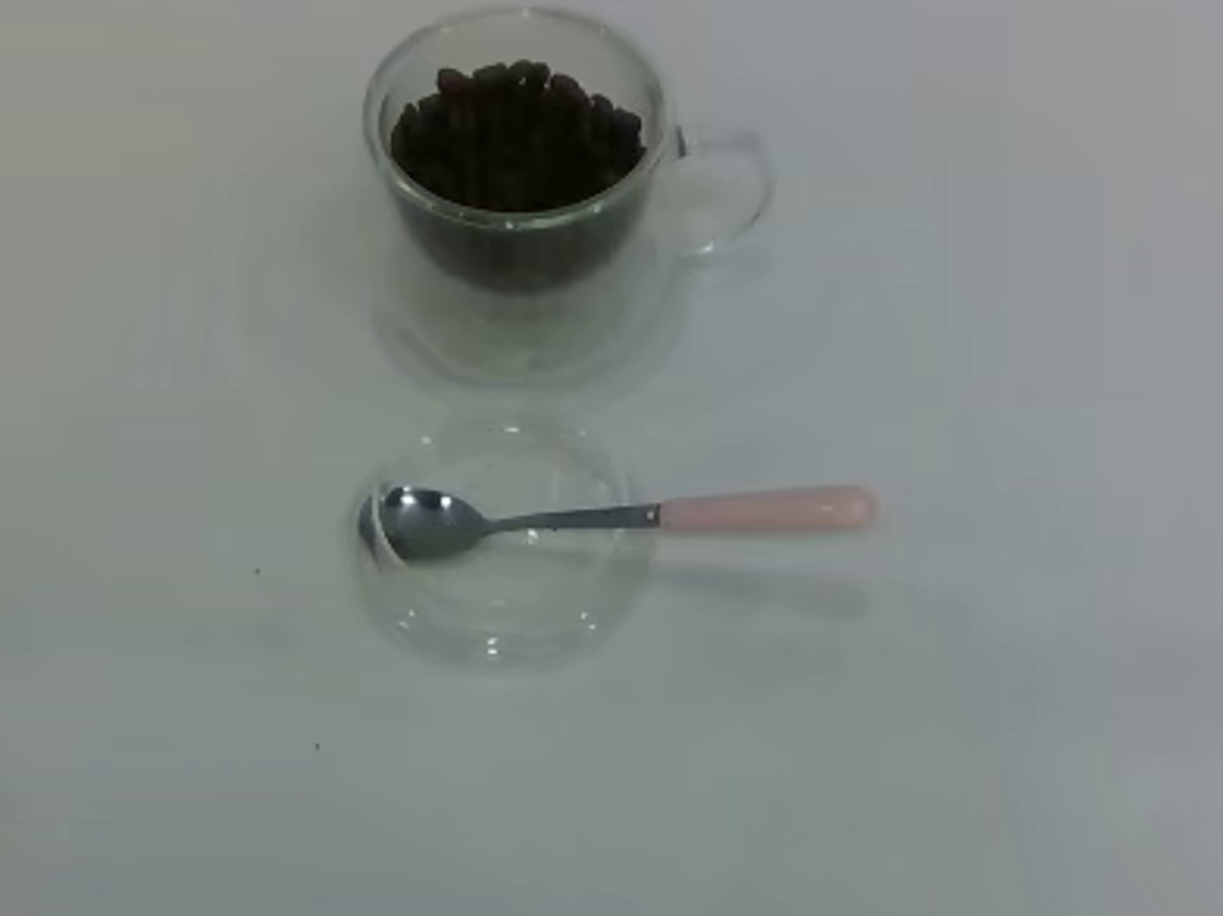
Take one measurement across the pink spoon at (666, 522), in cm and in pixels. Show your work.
Physical span: about 14.7 cm
Edge pixels: (361, 525), (871, 521)
Span in the image = sqrt((871 - 361)^2 + (525 - 521)^2) = 510 px
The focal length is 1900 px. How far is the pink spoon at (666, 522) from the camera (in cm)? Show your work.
Depth = focal length * physical span / span in the image = 1900 * 14.7 / 510 = 54.8 cm
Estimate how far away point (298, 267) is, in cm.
60.9
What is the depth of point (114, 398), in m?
0.584
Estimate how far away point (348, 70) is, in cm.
65.3
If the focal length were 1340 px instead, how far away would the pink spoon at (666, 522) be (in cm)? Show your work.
Depth = focal length * physical span / span in the image = 1340 * 14.7 / 510 = 38.6 cm
